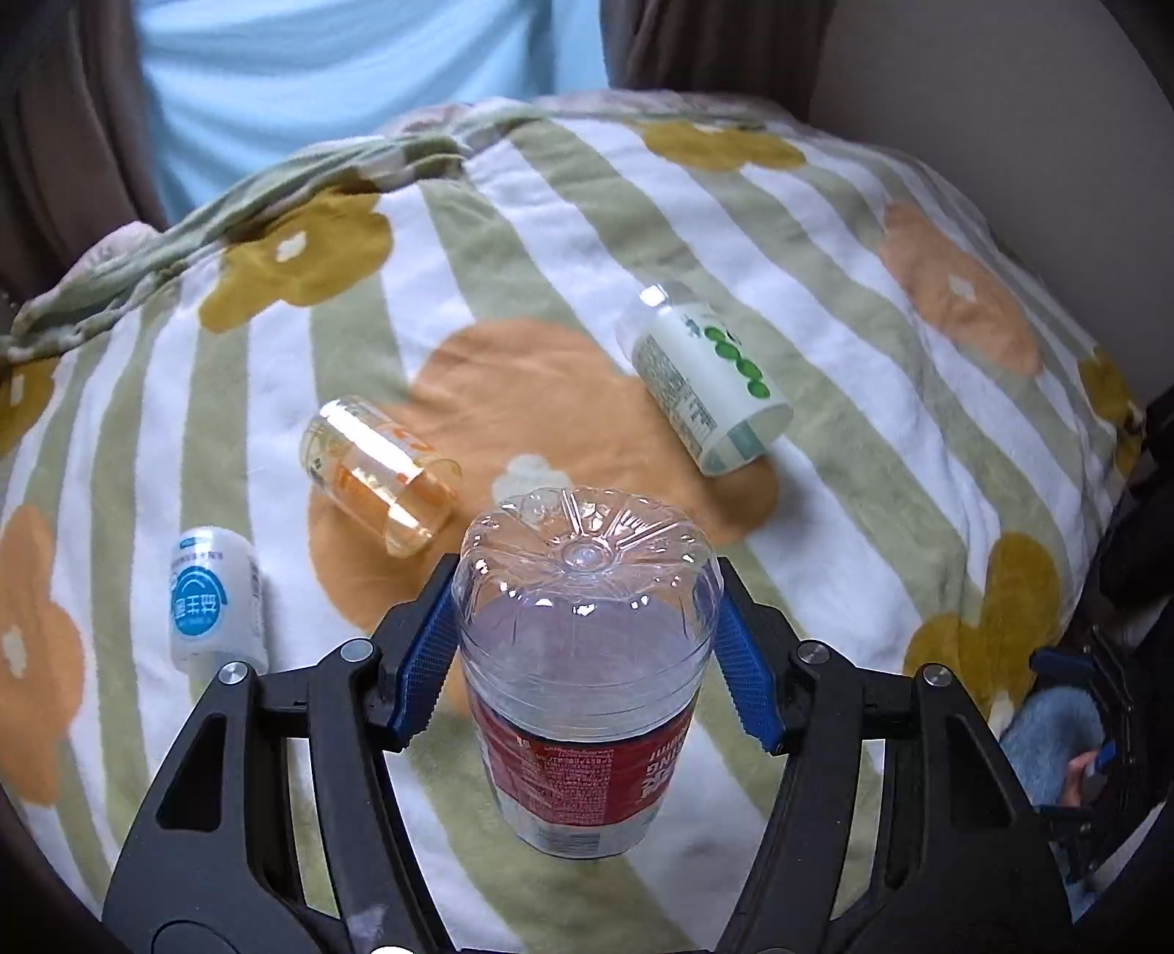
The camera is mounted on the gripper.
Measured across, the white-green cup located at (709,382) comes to 5.9 cm.
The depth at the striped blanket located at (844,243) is 41.8 cm.
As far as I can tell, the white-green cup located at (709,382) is 23.2 cm from the camera.
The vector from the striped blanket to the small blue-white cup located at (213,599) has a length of 63.3 cm.
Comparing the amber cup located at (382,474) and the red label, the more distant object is the amber cup.
